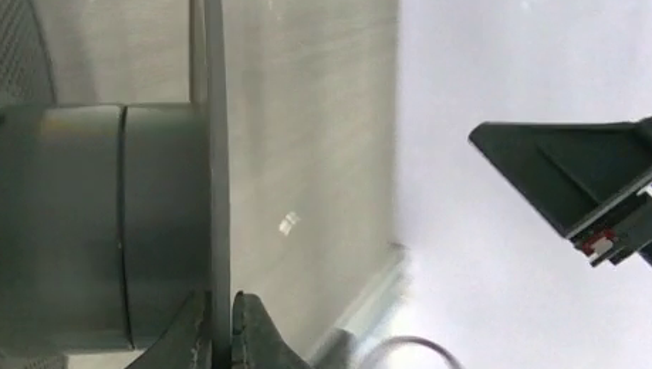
I need to know which is nearer the camera, the point at (357, 266) or the point at (563, 359). point at (357, 266)
Does the gap between the lens and the point at (428, 332) exceed 67 centimetres? yes
Who is nearer to the camera, the point at (597, 88) or the point at (517, 146)? point at (517, 146)
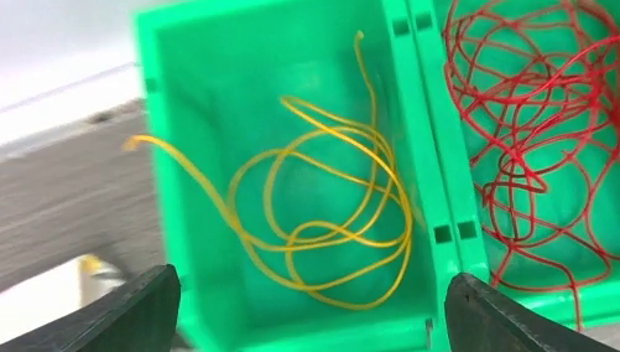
I need to know which is nearer the camera, the point at (587, 89) or the point at (427, 193). point at (427, 193)
Does the gap between the lens and the point at (324, 300) exceed 50 centimetres? no
Who is nearer to the camera, the point at (425, 232) or the point at (280, 259)? point at (425, 232)
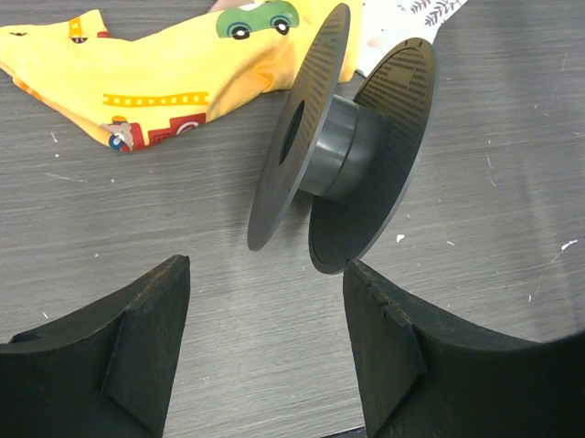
I need to know which is nearer the camera, the point at (409, 119) or the point at (60, 87). point at (409, 119)
Does the gap between the lens and the point at (310, 383) exceed 90 centimetres? no
Who is nearer to the camera, the point at (378, 166) or the point at (431, 389)? point at (431, 389)
